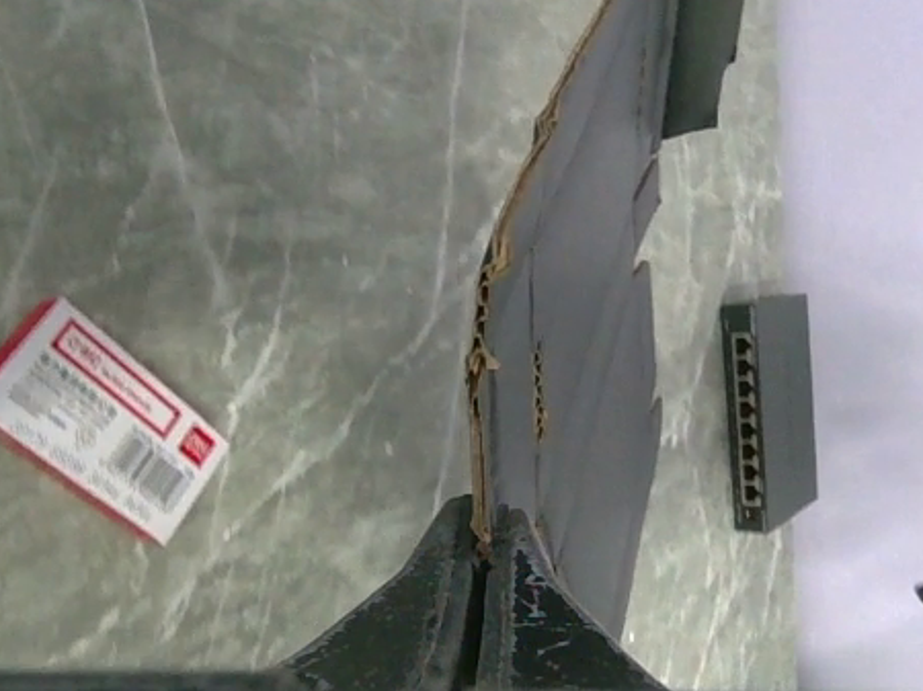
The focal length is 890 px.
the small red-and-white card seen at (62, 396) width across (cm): 3.8
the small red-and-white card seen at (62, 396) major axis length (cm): 6.9
